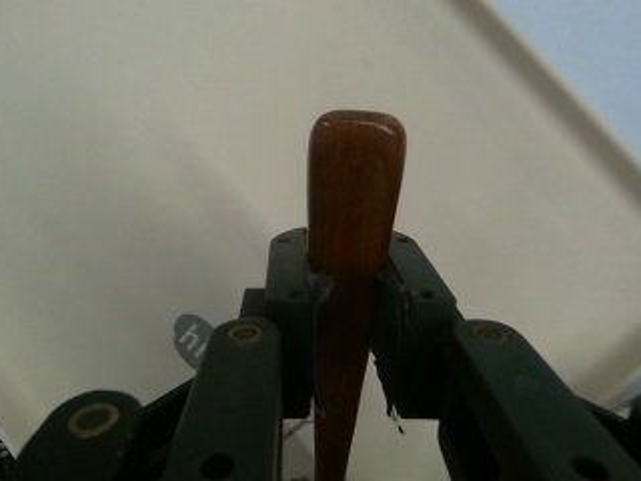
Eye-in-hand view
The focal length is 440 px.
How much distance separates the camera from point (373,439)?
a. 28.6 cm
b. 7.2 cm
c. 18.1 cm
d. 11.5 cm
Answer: c
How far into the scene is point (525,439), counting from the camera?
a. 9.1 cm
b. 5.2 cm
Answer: b
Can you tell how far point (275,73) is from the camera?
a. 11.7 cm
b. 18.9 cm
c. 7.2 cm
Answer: b
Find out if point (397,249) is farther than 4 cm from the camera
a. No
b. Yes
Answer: b
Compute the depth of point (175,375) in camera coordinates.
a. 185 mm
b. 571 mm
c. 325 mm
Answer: a
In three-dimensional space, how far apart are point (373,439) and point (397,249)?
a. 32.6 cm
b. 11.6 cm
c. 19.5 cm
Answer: b
